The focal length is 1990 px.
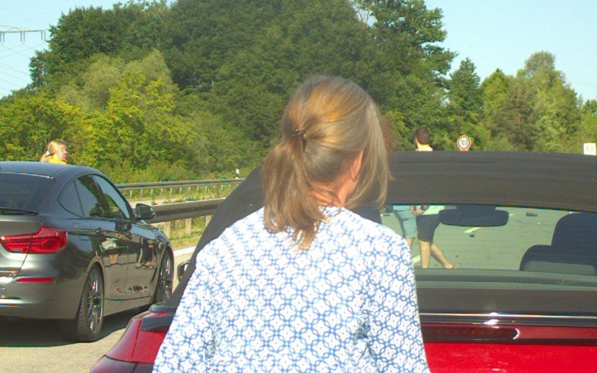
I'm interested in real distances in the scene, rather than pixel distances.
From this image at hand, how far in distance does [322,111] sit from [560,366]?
2.60 feet

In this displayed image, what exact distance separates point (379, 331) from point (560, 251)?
52 cm

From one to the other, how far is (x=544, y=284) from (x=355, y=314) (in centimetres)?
54

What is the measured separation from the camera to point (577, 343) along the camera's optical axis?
4.04m

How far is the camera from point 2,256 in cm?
1551

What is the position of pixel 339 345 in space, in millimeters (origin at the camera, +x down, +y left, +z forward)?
(286, -75, 3617)

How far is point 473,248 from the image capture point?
3825 mm

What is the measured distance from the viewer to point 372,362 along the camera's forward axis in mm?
3640

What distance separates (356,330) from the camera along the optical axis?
362cm

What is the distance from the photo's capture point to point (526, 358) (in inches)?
163

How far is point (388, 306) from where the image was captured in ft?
11.9

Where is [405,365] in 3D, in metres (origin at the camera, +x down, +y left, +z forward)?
(0.36, -0.22, 4.05)

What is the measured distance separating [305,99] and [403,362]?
1.67ft

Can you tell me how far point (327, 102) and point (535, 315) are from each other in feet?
2.92

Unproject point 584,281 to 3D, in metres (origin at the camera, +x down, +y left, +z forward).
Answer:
(0.22, -0.68, 4.72)

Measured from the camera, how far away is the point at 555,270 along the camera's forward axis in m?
4.19

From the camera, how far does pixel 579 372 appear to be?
410 cm
